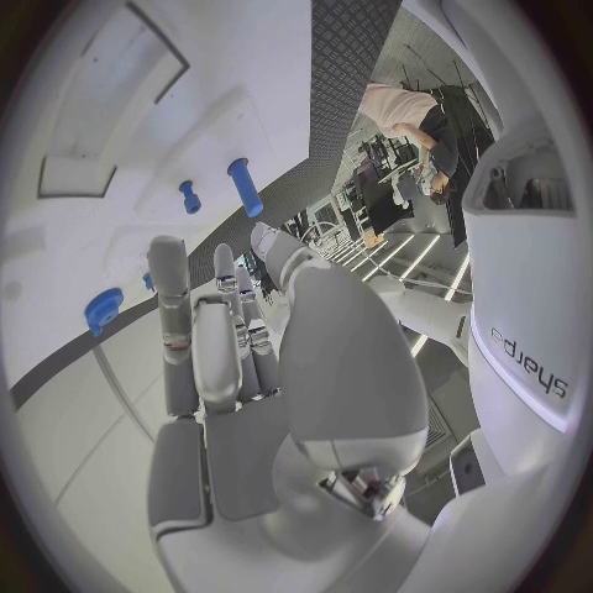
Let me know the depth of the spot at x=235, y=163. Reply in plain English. I'd say 4.9 in.
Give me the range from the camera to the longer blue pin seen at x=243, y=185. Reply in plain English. 5.1 in or so.
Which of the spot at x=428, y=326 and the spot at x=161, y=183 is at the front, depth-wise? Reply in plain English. The spot at x=161, y=183.
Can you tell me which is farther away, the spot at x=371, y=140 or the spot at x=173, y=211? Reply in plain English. The spot at x=371, y=140 is more distant.
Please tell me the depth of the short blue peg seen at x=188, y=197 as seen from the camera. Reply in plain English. Roughly 4.2 in.
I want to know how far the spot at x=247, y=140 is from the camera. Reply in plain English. 4.3 in.
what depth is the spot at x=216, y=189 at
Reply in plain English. It's 5.8 in away.
